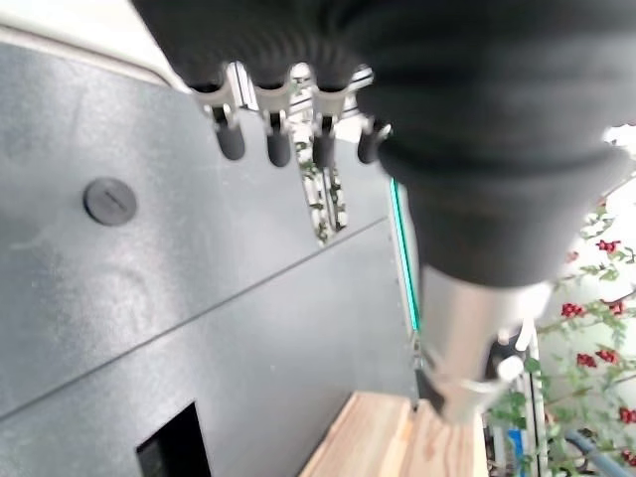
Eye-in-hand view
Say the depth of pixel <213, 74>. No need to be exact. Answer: 0.09 m
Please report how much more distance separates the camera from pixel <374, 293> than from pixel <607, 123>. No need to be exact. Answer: 0.46 m
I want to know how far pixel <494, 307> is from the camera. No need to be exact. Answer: 0.07 m
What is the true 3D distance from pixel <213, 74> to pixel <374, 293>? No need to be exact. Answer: 0.45 m
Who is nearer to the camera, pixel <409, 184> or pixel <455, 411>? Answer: Pixel <409, 184>
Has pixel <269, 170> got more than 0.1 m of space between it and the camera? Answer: Yep
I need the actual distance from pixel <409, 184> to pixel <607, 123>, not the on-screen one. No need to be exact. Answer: 0.03 m
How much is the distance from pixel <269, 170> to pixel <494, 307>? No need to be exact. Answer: 0.25 m
